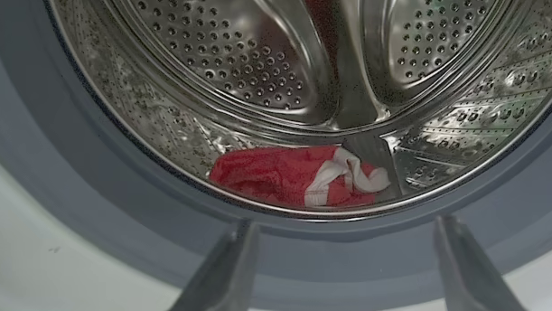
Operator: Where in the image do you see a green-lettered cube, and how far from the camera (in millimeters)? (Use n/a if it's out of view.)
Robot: n/a
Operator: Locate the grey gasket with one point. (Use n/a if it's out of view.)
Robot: (7, 118)
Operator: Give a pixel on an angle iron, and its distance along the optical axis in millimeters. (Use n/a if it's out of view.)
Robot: n/a
